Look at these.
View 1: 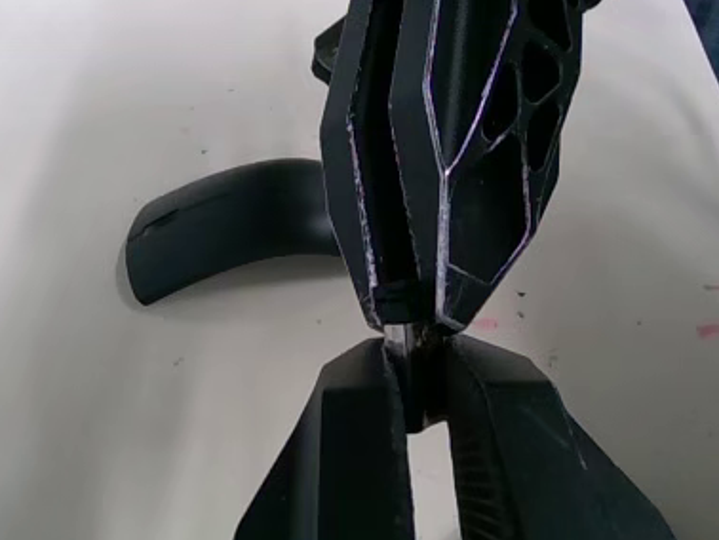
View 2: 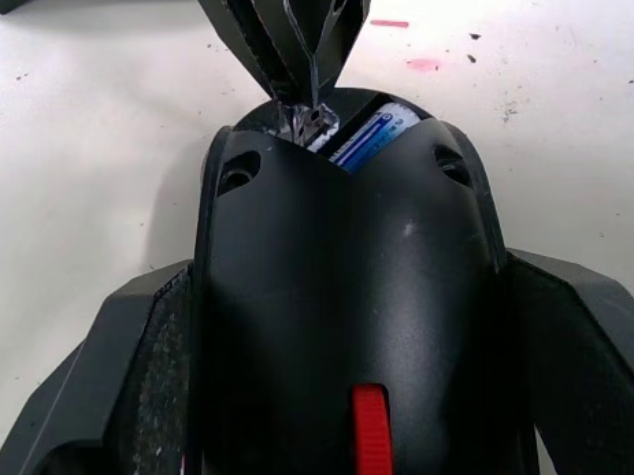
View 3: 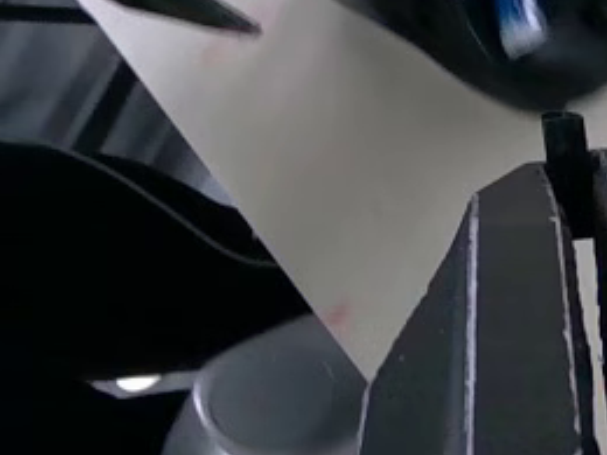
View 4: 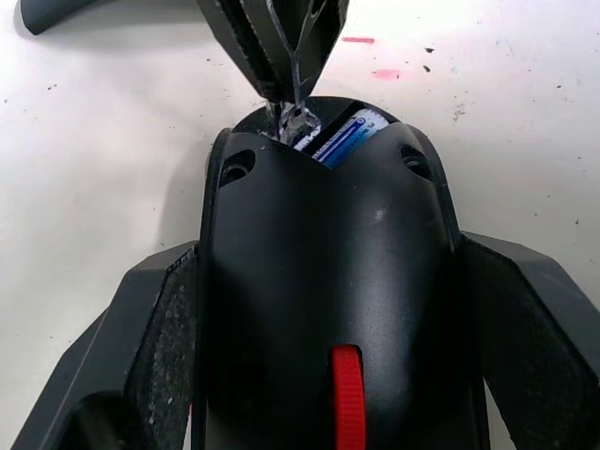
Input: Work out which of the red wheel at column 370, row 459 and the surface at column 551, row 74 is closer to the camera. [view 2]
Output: red wheel at column 370, row 459
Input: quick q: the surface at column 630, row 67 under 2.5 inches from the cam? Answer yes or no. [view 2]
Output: No.
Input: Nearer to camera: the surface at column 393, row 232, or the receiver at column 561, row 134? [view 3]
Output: receiver at column 561, row 134
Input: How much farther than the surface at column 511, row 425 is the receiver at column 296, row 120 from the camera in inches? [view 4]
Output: 1.2
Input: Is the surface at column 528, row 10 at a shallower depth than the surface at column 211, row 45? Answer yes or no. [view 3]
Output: Yes.
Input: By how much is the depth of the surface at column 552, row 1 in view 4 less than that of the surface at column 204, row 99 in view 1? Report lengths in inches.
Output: 8.0
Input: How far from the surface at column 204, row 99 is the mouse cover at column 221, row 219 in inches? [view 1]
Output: 4.0
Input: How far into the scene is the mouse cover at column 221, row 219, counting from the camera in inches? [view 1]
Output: 11.6
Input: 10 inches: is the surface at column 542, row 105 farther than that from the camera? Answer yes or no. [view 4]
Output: No.
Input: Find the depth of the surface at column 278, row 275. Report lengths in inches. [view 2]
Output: 3.5
